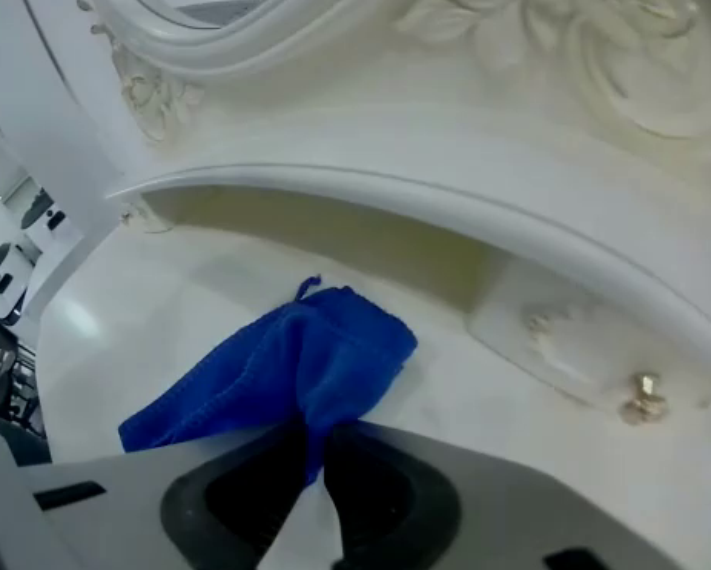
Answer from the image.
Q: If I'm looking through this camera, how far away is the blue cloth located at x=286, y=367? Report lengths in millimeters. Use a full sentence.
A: Relative to the camera, the blue cloth located at x=286, y=367 sits at a depth of 97mm.
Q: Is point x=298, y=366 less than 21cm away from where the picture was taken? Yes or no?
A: yes
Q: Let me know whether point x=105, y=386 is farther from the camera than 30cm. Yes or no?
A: no
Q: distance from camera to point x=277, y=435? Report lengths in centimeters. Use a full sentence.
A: From where the picture was taken, point x=277, y=435 is about 7.4cm away.
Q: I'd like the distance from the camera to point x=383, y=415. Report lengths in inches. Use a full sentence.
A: Relative to the camera, point x=383, y=415 sits at a depth of 4.3in.
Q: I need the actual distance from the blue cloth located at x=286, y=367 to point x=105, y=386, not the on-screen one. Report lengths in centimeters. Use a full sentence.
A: The direct distance between the blue cloth located at x=286, y=367 and point x=105, y=386 works out to 21.7cm.
